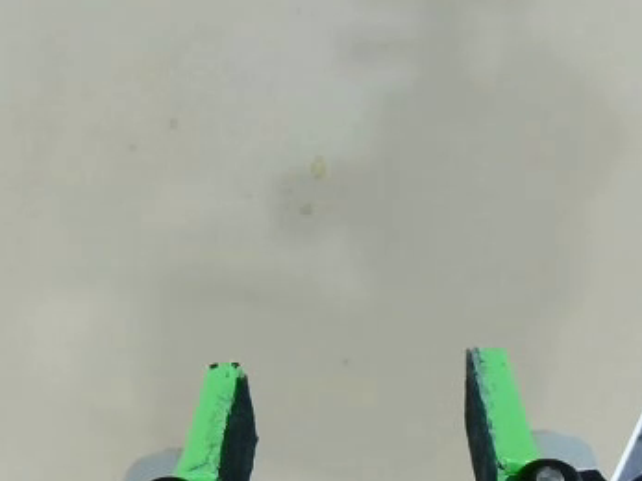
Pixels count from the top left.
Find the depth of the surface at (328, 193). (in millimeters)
Approximately 343 mm

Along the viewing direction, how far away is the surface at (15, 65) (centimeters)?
Approximately 33.1 cm

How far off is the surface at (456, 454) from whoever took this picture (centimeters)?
Approximately 38.5 cm

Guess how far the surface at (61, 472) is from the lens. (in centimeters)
Approximately 40.6 cm

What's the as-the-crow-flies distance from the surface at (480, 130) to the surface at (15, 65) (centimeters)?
Approximately 25.0 cm

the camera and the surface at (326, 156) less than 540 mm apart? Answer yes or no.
Yes

